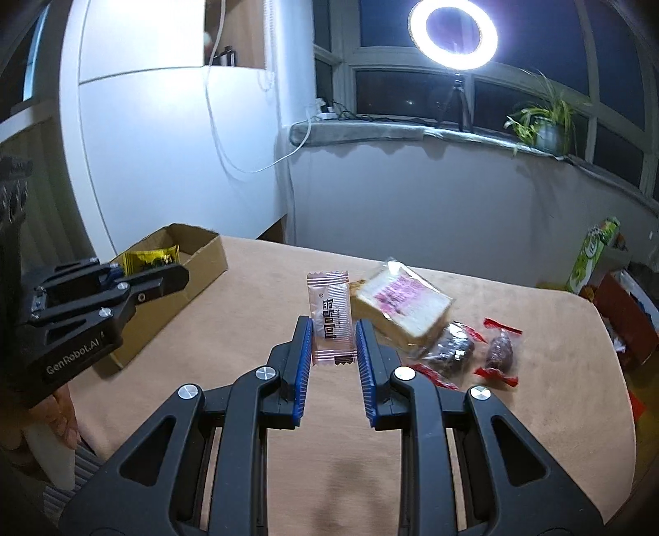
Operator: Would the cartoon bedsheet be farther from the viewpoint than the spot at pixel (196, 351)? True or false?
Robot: Not in frame
